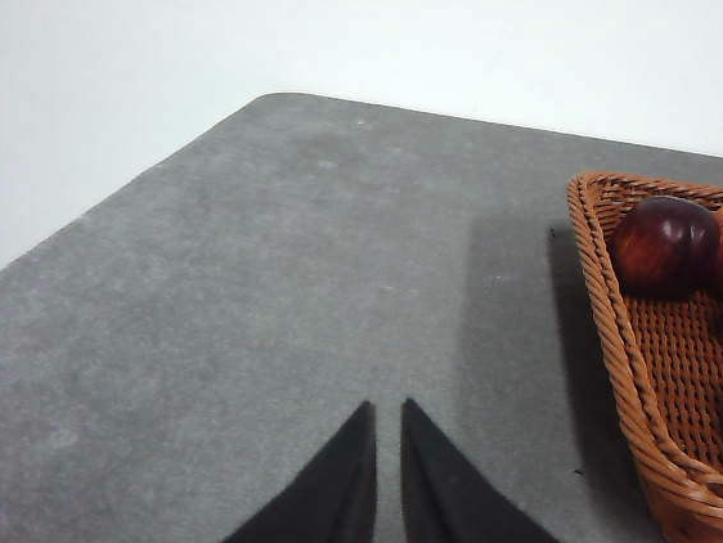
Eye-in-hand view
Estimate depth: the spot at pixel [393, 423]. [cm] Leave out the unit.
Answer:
27.9
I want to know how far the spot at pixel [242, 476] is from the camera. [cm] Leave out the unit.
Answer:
24.8
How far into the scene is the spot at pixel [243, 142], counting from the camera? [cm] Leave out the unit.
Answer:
58.8
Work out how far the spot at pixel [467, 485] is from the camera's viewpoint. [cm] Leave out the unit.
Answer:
8.6
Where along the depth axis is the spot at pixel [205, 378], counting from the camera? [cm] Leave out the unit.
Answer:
29.6
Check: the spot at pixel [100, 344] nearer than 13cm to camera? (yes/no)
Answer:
no
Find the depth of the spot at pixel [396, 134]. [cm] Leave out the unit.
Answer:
64.6
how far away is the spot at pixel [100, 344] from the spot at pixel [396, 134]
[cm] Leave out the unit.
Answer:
42.1
